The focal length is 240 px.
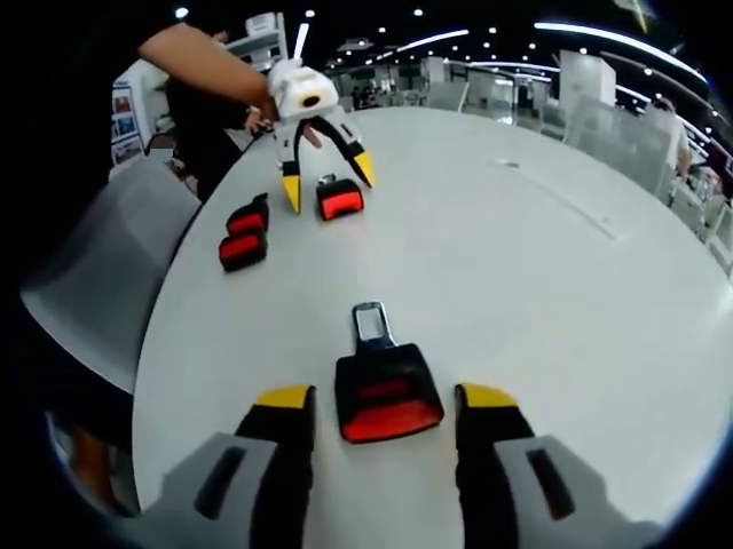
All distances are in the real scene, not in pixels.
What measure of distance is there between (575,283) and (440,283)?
0.433 feet

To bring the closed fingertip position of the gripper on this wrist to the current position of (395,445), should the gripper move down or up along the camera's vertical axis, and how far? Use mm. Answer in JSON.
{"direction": "down", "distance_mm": 25}

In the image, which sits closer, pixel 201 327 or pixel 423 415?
pixel 423 415

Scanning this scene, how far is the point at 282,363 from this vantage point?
0.483ft

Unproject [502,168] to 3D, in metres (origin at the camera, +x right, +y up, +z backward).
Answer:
(0.230, 0.201, -0.362)

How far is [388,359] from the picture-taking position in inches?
4.49

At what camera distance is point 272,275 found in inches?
8.38

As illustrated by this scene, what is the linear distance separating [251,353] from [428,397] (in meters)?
0.127

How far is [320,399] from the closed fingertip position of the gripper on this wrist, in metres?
0.038

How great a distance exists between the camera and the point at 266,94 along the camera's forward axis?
0.773 ft

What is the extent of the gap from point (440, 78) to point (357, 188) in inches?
252.71

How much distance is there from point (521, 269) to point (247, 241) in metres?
0.256

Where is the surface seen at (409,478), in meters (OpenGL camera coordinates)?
(0.017, -0.100, -0.090)

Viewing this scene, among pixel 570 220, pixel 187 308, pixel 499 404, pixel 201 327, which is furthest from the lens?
pixel 570 220

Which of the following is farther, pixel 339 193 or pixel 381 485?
pixel 339 193

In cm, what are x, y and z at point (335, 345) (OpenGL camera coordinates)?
(-2.6, -4.4, -15.4)

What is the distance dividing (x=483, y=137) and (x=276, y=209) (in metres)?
0.600

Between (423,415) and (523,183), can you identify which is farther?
(523,183)

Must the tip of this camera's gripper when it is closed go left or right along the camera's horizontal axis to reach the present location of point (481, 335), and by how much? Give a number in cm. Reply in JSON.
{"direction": "right", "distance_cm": 6.6}

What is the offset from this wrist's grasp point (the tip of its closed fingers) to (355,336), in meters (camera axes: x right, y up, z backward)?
(-0.017, 0.024, -0.030)

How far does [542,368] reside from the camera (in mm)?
120

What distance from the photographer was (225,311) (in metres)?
0.186

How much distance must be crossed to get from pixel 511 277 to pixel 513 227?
8.4cm

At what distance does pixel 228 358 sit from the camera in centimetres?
15.1

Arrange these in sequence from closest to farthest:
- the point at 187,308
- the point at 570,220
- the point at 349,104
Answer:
1. the point at 187,308
2. the point at 570,220
3. the point at 349,104

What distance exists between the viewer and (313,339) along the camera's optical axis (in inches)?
6.26

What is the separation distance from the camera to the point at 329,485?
9.0 centimetres
